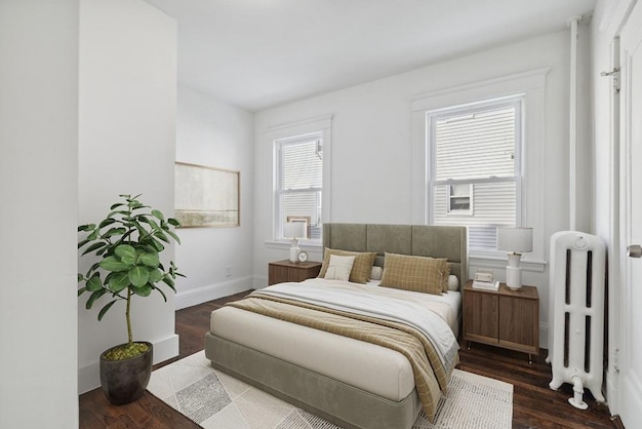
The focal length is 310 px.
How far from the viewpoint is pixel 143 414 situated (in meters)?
1.94

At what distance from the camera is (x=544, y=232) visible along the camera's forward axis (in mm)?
2921

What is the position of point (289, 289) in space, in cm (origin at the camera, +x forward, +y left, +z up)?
(282, 29, -69)

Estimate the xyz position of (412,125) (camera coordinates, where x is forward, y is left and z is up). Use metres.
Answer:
(3.63, -1.08, 1.04)

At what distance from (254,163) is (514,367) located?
14.0 feet

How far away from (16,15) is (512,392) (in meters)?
2.91

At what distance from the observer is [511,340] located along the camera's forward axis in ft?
8.64

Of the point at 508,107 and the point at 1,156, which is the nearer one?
the point at 1,156

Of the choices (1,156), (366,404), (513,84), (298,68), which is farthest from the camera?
(298,68)

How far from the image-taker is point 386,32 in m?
2.90

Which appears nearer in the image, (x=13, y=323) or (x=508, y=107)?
(x=13, y=323)

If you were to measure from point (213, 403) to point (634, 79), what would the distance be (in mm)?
3161

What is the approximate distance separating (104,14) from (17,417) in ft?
9.43

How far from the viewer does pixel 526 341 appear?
2577 millimetres

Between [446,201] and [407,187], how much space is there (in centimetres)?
47

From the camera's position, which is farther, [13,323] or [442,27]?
[442,27]

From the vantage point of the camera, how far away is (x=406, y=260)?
10.4ft

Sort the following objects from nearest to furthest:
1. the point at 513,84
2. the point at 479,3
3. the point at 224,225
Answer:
the point at 479,3 < the point at 513,84 < the point at 224,225

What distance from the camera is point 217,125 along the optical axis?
4497 mm

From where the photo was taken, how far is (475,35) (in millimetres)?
2937

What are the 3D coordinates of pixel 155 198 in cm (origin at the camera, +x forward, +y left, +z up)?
(264, 142, 14)

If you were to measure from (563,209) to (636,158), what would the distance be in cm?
135

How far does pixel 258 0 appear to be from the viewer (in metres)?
2.49
